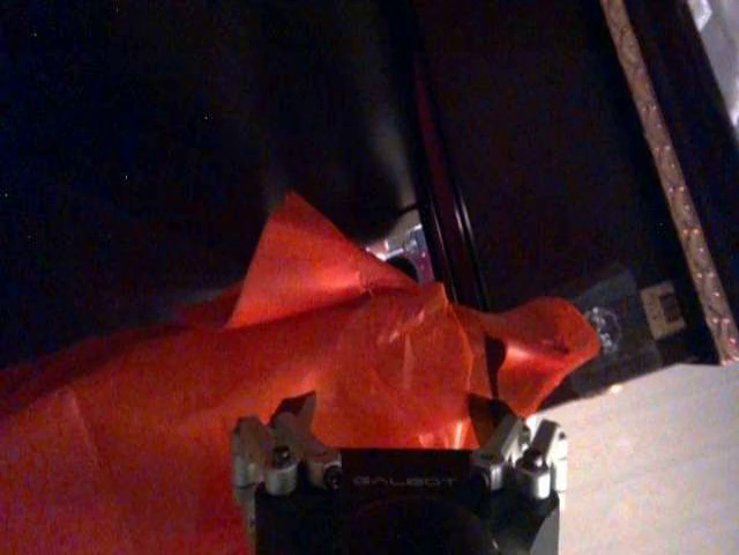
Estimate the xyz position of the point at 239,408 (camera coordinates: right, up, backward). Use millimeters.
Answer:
(-81, -57, -223)

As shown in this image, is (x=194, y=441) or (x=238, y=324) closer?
(x=194, y=441)

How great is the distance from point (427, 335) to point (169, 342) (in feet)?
0.542

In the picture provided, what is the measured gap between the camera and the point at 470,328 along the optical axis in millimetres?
240

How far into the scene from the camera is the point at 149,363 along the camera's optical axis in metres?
0.232

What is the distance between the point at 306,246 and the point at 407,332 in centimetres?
7.8

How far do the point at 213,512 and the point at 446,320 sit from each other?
0.536ft

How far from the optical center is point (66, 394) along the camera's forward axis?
220 mm

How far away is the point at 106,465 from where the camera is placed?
0.218m

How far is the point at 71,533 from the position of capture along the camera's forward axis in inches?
8.46

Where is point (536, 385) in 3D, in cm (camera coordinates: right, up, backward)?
(9.9, -4.8, -23.2)

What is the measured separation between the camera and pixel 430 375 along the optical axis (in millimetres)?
234

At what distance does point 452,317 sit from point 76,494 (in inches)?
9.28

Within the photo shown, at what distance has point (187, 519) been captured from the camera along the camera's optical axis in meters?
0.216

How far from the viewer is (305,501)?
125mm

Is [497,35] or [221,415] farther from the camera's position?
[497,35]

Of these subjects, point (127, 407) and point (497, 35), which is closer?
point (127, 407)

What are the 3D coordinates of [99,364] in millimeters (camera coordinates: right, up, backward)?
(-172, -39, -233)

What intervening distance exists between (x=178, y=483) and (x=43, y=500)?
76 millimetres

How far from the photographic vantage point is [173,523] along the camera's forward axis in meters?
0.216

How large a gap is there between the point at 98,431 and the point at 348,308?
0.515ft
